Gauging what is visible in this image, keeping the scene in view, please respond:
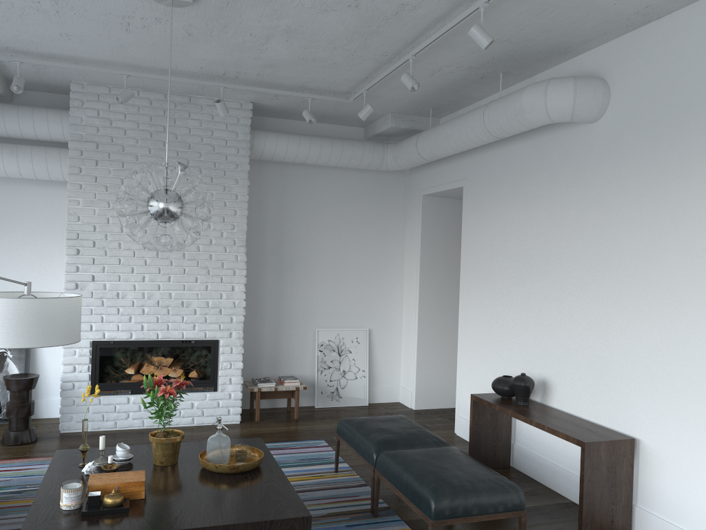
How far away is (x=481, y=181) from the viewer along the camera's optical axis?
18.8ft

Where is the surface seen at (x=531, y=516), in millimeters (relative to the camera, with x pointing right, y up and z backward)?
(1194, -1677, -4080)

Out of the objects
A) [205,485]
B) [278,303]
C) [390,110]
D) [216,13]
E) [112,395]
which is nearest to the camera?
[205,485]

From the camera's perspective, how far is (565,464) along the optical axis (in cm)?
449

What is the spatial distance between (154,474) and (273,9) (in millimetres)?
2894

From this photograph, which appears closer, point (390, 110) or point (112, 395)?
point (112, 395)

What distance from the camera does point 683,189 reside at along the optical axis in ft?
11.7

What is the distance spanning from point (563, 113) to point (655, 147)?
68cm

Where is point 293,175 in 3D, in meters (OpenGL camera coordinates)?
(-0.67, 1.00, -6.87)

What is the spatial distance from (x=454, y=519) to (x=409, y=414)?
3.52m

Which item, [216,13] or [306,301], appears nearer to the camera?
[216,13]

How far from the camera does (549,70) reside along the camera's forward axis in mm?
4802

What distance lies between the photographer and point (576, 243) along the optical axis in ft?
14.6

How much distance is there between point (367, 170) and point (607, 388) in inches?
155

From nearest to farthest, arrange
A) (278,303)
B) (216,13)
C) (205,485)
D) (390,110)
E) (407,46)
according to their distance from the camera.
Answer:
1. (205,485)
2. (216,13)
3. (407,46)
4. (390,110)
5. (278,303)

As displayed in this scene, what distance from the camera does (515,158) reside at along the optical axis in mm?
5209

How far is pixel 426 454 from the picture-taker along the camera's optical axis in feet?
12.5

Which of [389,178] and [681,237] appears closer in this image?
[681,237]

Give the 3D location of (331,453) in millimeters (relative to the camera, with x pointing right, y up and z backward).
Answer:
(-187, -1613, -5251)

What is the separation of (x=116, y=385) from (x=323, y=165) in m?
3.05

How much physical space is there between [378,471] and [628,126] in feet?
9.08

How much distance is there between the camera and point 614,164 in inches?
162

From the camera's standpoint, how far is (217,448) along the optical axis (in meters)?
3.62
